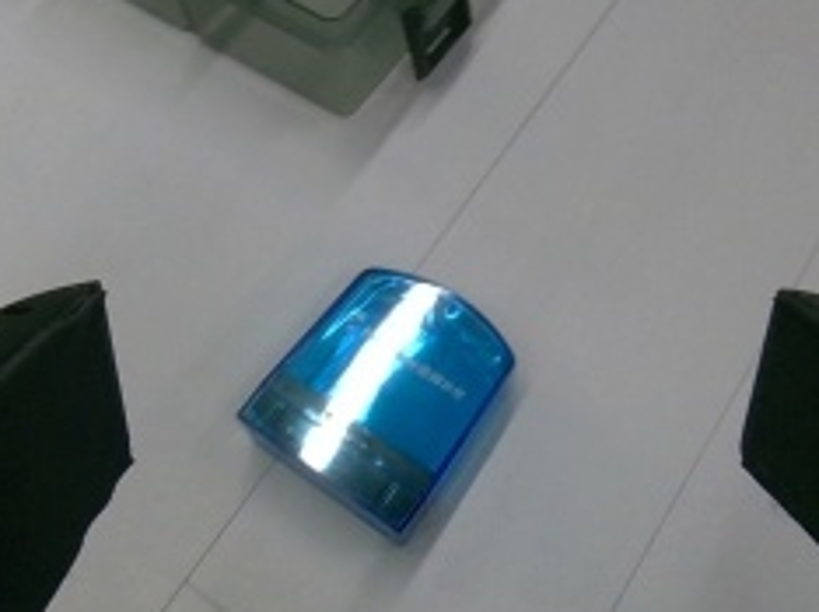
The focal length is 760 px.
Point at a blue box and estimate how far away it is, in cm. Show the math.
Location: (379, 396)
Edge pixels: (317, 480), (453, 294)
Size in pixels = sqrt((453 - 317)^2 + (480 - 294)^2) = 230 px
True size ≈ 5.9 cm
Distance = focal length * true size / size in pixels = 760 * 5.9 / 230 = 19.5 cm
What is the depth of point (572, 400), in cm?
20.6
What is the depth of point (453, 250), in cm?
22.3
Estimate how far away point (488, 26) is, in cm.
25.0
